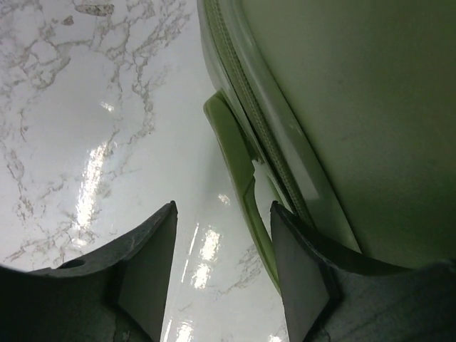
Which way is the handle from the fingertips, left or right, and how far (mm)? A rough figure will do.
2 mm to the right
How far in the gripper's pointing direction does the handle lie beyond the fingertips (mm)? A rough figure will do.
approx. 31 mm
